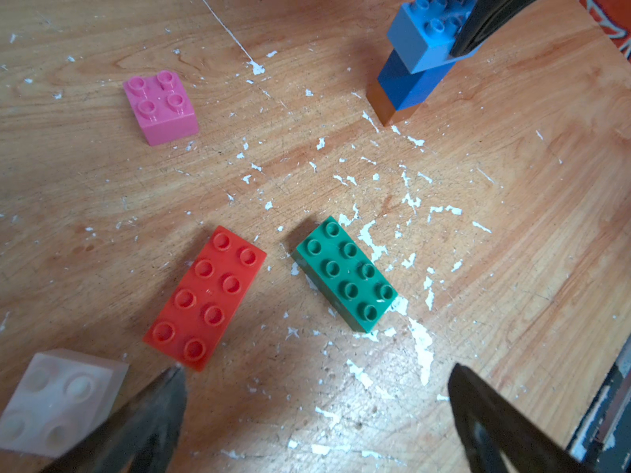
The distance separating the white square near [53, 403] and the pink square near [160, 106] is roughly 0.147m.
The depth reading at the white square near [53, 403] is 0.111m.
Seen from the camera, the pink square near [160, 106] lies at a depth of 0.157m.
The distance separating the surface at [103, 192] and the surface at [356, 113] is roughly 0.188m.
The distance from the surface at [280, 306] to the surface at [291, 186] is 0.078m.
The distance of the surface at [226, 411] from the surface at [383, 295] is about 0.106m.
